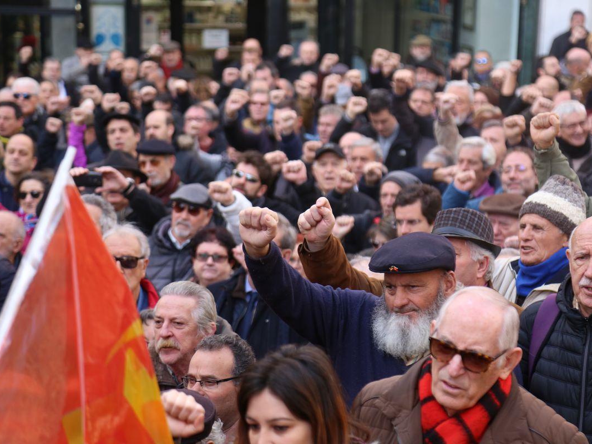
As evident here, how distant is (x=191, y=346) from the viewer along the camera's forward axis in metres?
4.40

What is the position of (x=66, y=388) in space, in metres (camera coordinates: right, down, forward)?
(-0.52, 0.38, 2.25)

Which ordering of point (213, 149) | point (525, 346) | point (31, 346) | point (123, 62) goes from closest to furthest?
1. point (31, 346)
2. point (525, 346)
3. point (213, 149)
4. point (123, 62)

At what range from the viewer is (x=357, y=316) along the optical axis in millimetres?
3798

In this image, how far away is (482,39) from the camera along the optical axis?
58.0ft

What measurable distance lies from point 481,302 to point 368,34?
16.8 metres

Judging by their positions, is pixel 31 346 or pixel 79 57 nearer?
pixel 31 346

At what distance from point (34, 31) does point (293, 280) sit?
14189 millimetres

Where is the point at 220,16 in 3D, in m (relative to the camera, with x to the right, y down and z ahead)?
(-1.43, -3.91, 18.78)

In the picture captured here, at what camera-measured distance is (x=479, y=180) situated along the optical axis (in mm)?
6996

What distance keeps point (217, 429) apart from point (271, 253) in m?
0.64

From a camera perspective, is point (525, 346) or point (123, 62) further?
point (123, 62)

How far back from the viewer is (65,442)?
228 centimetres

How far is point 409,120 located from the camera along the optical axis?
9.18 meters

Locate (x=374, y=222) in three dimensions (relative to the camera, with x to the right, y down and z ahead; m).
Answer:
(0.54, 0.01, 6.84)

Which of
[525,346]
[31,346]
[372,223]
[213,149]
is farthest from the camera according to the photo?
[213,149]

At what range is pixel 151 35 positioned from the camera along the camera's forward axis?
1781 centimetres

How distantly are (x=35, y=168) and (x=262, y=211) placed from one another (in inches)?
247

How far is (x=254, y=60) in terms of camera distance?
1340cm

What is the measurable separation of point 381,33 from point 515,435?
17124 mm

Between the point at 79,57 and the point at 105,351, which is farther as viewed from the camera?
the point at 79,57

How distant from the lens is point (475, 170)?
6.92m

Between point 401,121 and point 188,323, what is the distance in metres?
5.18
